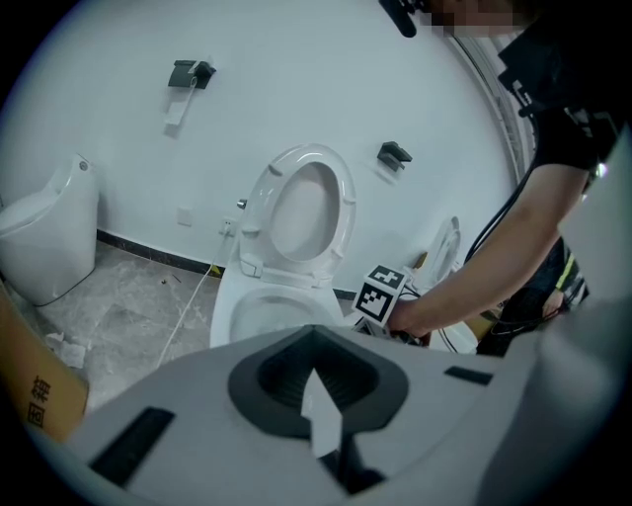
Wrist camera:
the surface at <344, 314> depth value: 105.7 cm
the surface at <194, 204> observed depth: 63.1 cm
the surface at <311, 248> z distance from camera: 51.0 cm
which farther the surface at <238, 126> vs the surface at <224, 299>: The surface at <238, 126>
